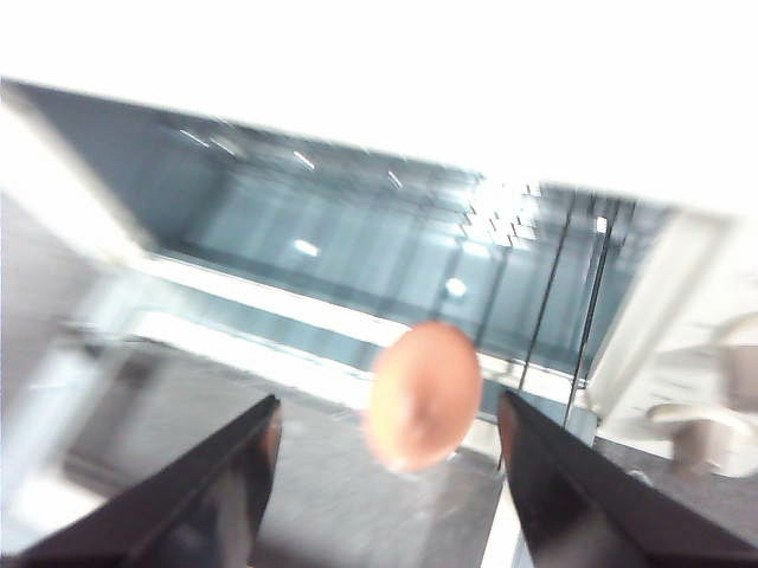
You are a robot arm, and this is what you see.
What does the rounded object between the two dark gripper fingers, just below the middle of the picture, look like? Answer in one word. Egg
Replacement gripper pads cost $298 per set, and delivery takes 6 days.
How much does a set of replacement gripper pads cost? $298 per set
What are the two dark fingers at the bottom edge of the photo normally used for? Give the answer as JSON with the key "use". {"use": "gripping and picking up objects"}
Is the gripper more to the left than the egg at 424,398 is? yes
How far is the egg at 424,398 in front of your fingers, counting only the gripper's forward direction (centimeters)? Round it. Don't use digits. eight centimetres
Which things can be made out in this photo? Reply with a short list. Orange-brown egg, two dark gripper fingers, glossy reflective panel, pale frame
